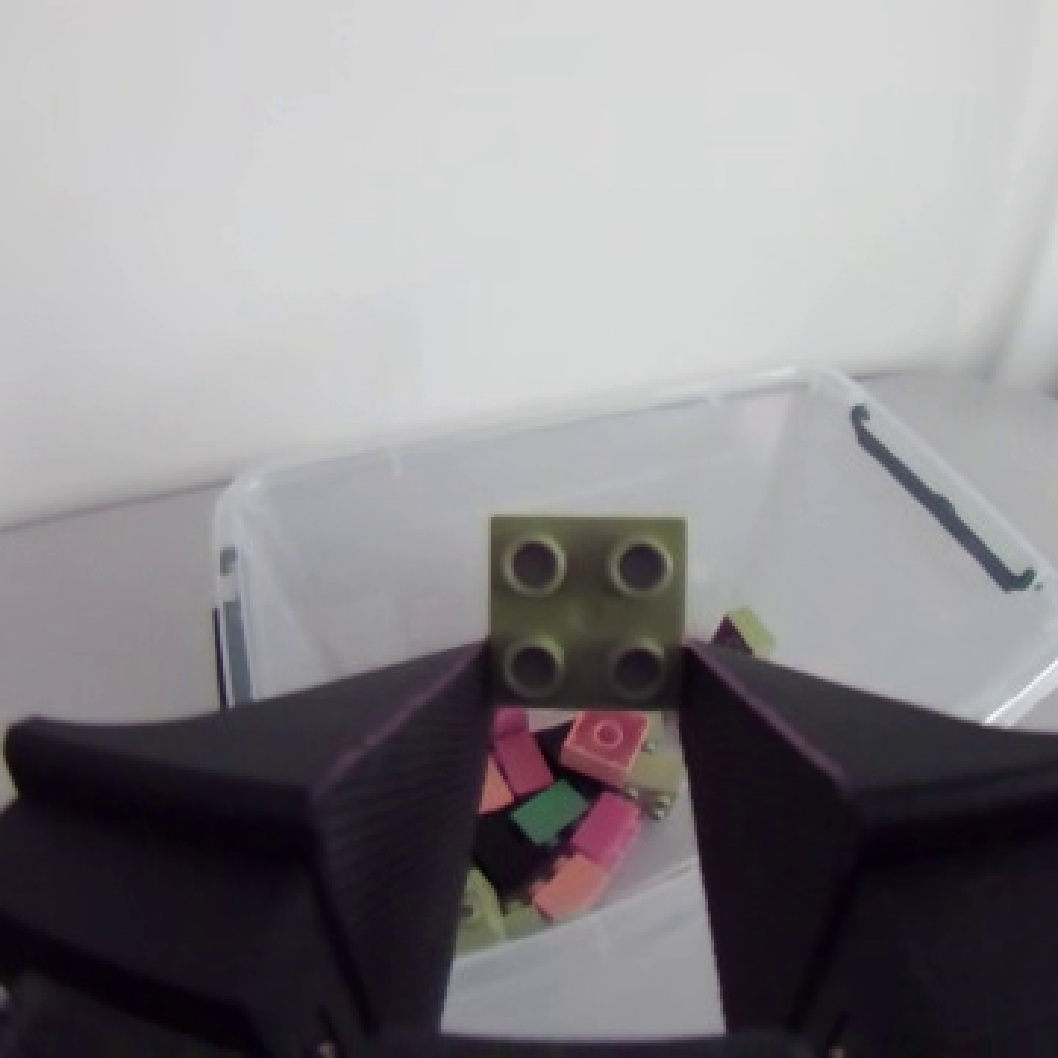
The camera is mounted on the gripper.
how far away is the container at pixel (x=906, y=486) from the camera in this shot
[cm] Round it. Write numbers in words. -> Twenty-eight centimetres
camera to the olive brick at pixel (x=586, y=609) distance pls
[cm] Round it. Write numbers in words. -> Ten centimetres
Tell me how wide the olive brick at pixel (x=586, y=609) is. [cm] Round it. Write numbers in words. -> Three centimetres
